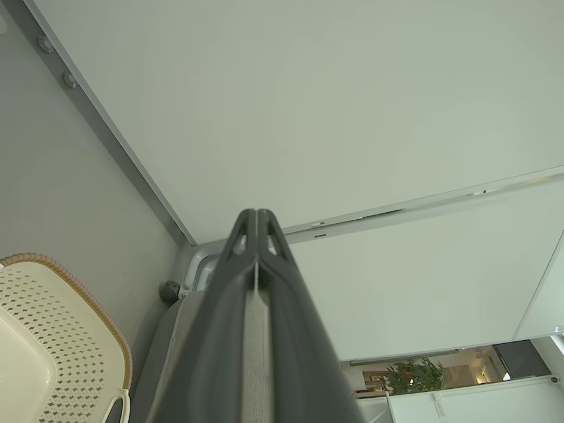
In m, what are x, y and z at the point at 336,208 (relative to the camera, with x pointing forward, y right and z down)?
(0.860, 0.158, -0.010)

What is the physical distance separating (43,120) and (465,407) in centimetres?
423.5

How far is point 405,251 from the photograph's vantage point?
3.228ft

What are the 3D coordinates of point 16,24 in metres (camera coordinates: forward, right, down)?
(0.505, -0.553, -0.395)

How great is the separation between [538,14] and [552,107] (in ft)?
0.730

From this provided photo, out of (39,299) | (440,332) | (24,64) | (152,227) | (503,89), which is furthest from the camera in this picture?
(440,332)

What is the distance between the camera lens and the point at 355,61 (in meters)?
0.593

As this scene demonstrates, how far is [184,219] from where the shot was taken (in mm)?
866

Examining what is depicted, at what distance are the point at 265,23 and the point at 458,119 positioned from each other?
0.483 metres

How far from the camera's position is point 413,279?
1087 millimetres

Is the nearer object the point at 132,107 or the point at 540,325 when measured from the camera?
the point at 132,107

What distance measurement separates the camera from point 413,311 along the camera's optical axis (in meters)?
1.224

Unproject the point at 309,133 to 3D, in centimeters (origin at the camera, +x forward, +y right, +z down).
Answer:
(69.7, 6.5, -18.7)

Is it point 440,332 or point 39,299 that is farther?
point 440,332

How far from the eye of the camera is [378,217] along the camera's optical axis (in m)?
0.898

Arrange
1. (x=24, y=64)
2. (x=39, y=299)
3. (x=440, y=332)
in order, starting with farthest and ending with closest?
(x=440, y=332) > (x=24, y=64) > (x=39, y=299)

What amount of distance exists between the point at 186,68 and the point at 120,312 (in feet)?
1.891

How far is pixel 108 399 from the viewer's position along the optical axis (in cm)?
42.2

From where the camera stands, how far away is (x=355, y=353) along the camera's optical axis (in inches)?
57.82

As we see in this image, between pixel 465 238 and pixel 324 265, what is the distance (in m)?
0.439

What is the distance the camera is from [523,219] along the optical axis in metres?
0.906

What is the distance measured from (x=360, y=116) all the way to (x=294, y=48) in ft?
0.710

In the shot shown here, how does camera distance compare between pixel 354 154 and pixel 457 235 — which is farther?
pixel 457 235
